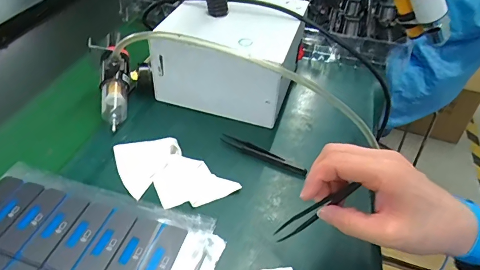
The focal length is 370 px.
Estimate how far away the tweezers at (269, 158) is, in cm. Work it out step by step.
Edge pixels: (222, 136), (306, 174)
Actual size across the view ≈ 11.1 cm
Size in pixels = sqrt((306 - 222)^2 + (174 - 136)^2) = 92 px
Distance from the camera = focal length * actual size / size in pixels = 370 * 11.1 / 92 = 44.6 cm
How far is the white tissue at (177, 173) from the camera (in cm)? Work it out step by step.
Edge pixels: (132, 196), (238, 183)
Actual size across the view ≈ 11.7 cm
Size in pixels = sqrt((238 - 132)^2 + (196 - 183)^2) = 107 px
Distance from the camera = focal length * actual size / size in pixels = 370 * 11.7 / 107 = 40.5 cm
